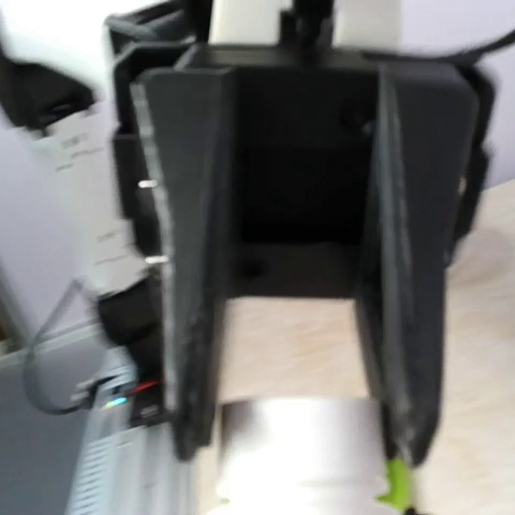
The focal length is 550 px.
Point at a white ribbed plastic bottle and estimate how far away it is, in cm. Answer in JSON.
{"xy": [298, 456], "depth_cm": 7.6}
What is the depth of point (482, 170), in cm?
15.3
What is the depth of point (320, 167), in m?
0.13
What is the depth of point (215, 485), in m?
0.47
